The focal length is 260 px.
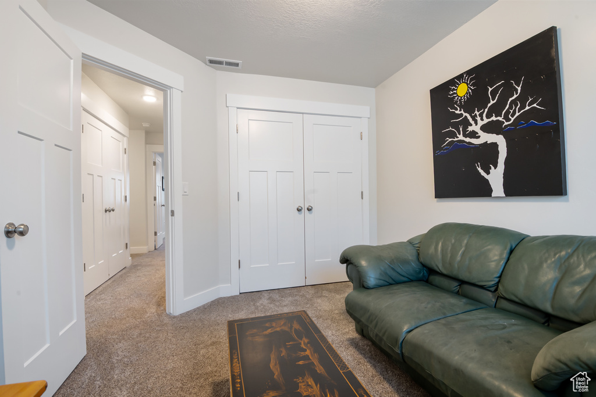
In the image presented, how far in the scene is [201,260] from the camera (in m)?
2.63

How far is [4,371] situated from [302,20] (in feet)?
8.75

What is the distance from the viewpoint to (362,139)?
333cm

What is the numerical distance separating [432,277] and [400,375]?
2.43ft

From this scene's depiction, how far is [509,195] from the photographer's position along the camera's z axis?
1838 millimetres

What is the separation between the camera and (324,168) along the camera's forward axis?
3.17m

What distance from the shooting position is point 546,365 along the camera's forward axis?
0.83 meters

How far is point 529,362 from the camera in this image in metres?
0.97

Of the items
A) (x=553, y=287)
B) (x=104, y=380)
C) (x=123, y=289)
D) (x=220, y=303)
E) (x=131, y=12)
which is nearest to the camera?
(x=553, y=287)

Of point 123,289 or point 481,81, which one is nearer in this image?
point 481,81

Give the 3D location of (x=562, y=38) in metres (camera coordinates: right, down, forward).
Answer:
(1.58, -0.96, 1.56)

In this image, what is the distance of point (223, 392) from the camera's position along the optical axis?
1407 millimetres

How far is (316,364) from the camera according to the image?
1.05 metres

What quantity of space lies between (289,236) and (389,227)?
120 cm

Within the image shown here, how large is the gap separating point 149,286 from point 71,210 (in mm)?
1932

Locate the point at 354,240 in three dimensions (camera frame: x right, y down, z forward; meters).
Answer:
(0.70, 0.52, 3.29)

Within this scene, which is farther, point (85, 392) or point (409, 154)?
point (409, 154)

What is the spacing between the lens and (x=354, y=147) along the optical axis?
10.8 feet

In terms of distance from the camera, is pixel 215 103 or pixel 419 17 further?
pixel 215 103

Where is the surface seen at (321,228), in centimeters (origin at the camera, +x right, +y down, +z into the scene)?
(29, 36, 318)

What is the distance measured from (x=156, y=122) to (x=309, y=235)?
11.9 feet

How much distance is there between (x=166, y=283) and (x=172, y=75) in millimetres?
1897

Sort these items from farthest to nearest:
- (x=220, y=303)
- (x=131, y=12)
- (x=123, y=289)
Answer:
(x=123, y=289) → (x=220, y=303) → (x=131, y=12)
